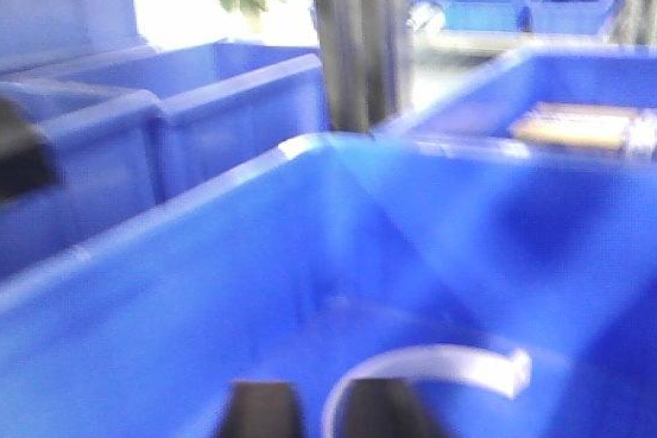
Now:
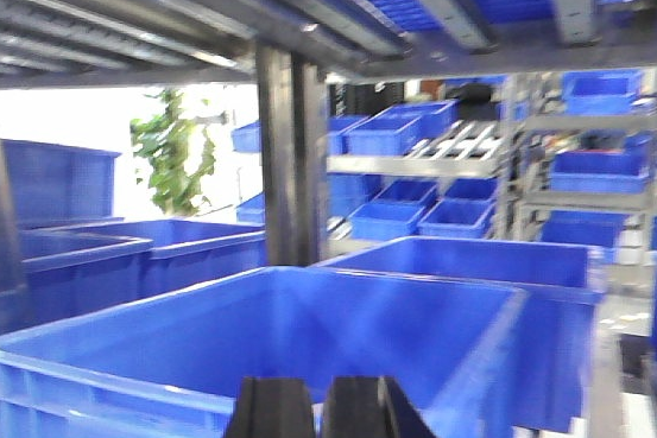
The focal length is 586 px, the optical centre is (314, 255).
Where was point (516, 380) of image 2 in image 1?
out of view
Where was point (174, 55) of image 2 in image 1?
out of view
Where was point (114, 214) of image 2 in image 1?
[141, 35]
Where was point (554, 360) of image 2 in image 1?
out of view
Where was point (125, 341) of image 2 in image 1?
[69, 324]
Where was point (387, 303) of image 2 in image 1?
[500, 197]
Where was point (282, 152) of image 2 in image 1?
out of view
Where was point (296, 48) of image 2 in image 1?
out of view
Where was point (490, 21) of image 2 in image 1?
out of view
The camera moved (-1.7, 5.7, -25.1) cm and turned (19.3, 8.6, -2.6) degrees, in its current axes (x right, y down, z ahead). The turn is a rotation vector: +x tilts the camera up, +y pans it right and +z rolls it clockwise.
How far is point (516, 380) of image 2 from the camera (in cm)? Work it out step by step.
In image 1: out of view, so can't triangulate
Depth ≈ 67.4 cm
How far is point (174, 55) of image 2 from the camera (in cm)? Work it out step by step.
In image 1: out of view, so can't triangulate
Depth ≈ 108.6 cm
